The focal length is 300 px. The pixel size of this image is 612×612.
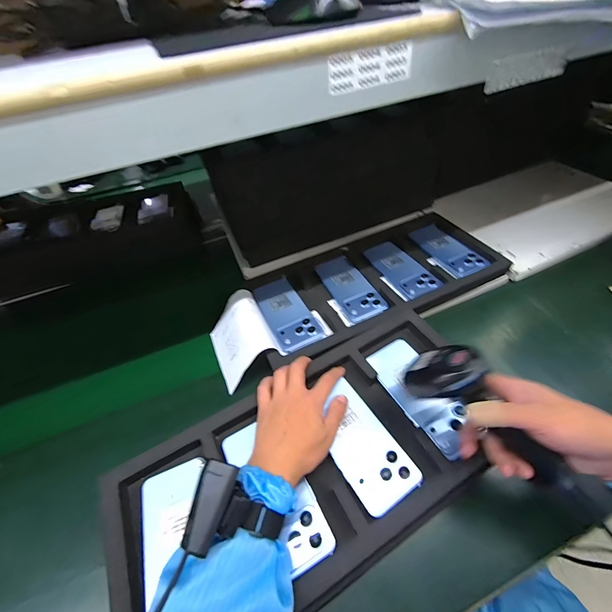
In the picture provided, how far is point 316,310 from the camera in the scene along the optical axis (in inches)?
21.01

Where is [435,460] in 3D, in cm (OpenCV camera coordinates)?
(14.7, 17.5, 33.7)

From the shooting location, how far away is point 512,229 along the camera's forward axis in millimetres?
632

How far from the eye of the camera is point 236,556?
248mm

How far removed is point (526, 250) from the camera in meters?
0.588

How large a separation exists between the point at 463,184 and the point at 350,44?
2.383 ft

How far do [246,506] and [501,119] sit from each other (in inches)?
36.65

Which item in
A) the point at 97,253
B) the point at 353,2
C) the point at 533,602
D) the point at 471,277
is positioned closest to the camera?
the point at 353,2

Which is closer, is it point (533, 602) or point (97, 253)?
point (533, 602)

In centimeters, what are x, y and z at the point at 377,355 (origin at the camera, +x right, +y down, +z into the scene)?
(11.2, 7.7, 46.4)

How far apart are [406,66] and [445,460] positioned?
41.7 cm

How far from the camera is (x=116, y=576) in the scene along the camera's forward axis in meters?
0.288

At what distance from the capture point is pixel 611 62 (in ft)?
2.308

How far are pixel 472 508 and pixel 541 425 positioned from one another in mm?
198

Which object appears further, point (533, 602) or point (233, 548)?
point (533, 602)

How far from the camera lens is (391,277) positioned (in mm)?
563

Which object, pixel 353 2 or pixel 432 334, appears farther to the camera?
pixel 432 334

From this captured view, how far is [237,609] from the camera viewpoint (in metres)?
0.230

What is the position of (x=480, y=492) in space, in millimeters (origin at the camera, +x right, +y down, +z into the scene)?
(226, 242, 386)

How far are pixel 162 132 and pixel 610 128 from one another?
1081 millimetres

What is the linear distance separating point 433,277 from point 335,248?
0.657 feet

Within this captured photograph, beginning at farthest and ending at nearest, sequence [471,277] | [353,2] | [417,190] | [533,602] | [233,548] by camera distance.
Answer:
[417,190], [471,277], [533,602], [353,2], [233,548]

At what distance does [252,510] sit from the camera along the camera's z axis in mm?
267
